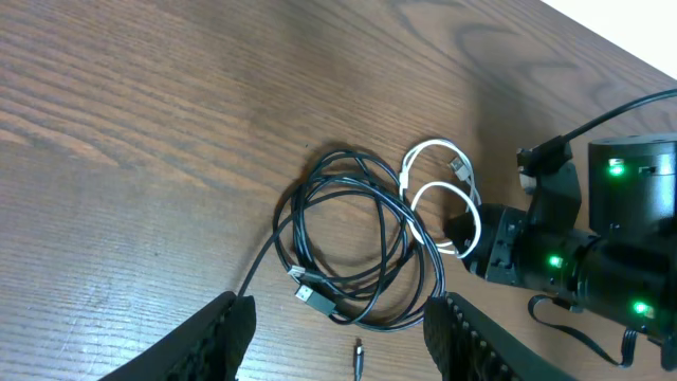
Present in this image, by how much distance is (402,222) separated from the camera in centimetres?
36.4

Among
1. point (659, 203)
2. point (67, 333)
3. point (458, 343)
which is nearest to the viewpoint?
point (458, 343)

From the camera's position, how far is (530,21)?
45.3 cm

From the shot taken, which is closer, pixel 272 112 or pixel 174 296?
pixel 174 296

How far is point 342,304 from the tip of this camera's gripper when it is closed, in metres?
0.258

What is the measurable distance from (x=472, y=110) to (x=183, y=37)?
0.318 metres

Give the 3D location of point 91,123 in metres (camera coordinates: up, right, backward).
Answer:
(0.055, -0.201, -0.275)

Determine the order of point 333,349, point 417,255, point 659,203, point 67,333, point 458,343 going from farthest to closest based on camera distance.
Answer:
point 417,255
point 333,349
point 67,333
point 659,203
point 458,343

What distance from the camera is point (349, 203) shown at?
0.349 m

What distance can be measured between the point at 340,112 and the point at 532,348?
37.3cm

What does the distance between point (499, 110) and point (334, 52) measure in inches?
8.69

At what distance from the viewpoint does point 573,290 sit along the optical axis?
0.241 meters

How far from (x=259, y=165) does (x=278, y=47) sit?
0.117 m

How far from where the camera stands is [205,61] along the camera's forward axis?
12.11 inches

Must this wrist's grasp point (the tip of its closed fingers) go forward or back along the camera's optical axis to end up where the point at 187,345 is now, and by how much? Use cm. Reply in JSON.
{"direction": "back", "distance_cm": 3.1}

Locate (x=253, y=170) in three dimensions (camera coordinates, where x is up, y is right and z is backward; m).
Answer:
(0.019, -0.081, -0.317)

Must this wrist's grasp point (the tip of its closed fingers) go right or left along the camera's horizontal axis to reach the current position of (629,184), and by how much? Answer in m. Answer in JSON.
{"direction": "right", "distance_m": 0.169}

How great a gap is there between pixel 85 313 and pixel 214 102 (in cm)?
20.1

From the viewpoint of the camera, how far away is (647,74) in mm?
536

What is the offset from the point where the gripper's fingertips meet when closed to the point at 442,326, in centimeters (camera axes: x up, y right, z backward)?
(-0.1, 2.7, 0.7)

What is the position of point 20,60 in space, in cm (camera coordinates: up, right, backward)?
(10.0, -24.5, -26.1)

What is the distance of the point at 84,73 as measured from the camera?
0.901 ft

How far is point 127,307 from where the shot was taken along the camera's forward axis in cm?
27.7

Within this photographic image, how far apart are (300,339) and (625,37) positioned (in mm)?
607

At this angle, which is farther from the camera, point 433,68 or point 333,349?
point 433,68

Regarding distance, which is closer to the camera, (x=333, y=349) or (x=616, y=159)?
(x=616, y=159)

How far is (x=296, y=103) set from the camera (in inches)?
13.18
